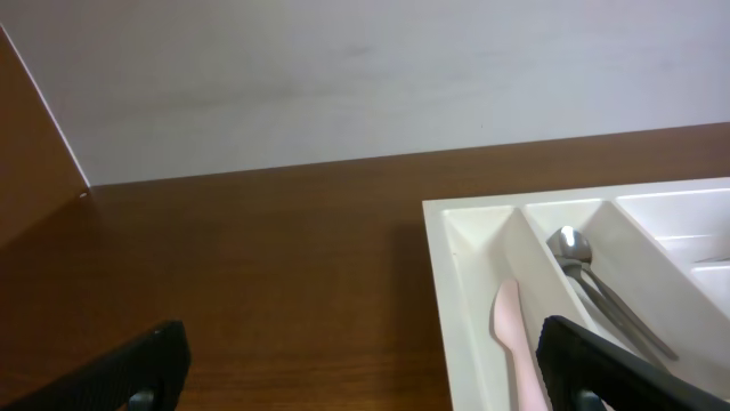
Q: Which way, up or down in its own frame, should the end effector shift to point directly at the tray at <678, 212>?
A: Down.
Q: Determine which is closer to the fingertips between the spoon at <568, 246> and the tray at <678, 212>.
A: The spoon.
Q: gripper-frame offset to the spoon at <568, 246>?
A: 19.3 cm to the right, then 11.6 cm down, then 22.8 cm forward.
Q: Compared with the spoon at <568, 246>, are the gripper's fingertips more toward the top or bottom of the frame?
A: Bottom.
